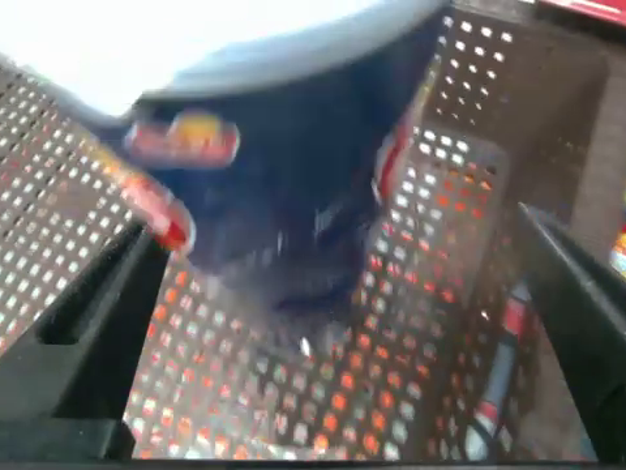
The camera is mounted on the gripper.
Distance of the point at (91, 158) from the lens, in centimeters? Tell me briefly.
The estimated depth of the point at (91, 158) from the camera is 28.0 cm.
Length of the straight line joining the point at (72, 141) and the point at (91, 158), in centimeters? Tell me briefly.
The point at (91, 158) lies at a distance from the point at (72, 141) of about 2.2 cm.
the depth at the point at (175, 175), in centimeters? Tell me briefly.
The depth of the point at (175, 175) is 6.3 cm.
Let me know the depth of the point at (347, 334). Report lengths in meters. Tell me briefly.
Relative to the camera, the point at (347, 334) sits at a depth of 0.223 m.
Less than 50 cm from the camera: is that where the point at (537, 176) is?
Yes
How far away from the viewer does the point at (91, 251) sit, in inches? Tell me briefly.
The point at (91, 251) appears at a camera distance of 10.0 in.
